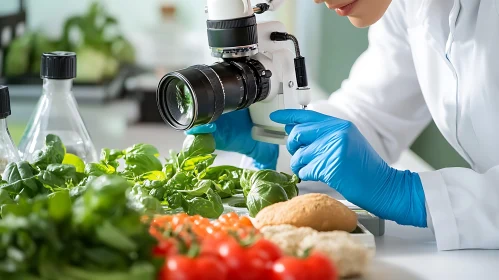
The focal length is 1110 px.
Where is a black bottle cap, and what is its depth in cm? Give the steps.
Pixel: (58, 65)
Edge pixels: (41, 67), (75, 64)
Size in the image = √((75 − 41)² + (67 − 64)²) = 34 px
Actual size ≈ 3.9 cm
Depth = focal length × actual size / size in the image = 1110 × 3.9 / 34 = 127.3 cm
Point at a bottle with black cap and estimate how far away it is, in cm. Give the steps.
Pixel: (58, 111)
Edge pixels: (56, 52), (66, 153)
Size in the image = √((66 − 56)² + (153 − 52)²) = 101 px
Actual size ≈ 12.2 cm
Depth = focal length × actual size / size in the image = 1110 × 12.2 / 101 = 134.1 cm
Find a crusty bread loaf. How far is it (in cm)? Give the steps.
Pixel: (309, 214)
Edge pixels: (258, 213), (356, 215)
Size in the image = √((356 − 258)² + (215 − 213)²) = 98 px
Actual size ≈ 10.0 cm
Depth = focal length × actual size / size in the image = 1110 × 10.0 / 98 = 113.3 cm
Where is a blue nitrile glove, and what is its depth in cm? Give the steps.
Pixel: (350, 166)
Edge pixels: (274, 112), (424, 218)
Size in the image = √((424 − 274)² + (218 − 112)²) = 184 px
Actual size ≈ 20.8 cm
Depth = focal length × actual size / size in the image = 1110 × 20.8 / 184 = 125.5 cm
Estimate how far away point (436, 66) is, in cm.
142.6
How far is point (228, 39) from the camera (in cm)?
124.2
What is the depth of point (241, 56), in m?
1.258
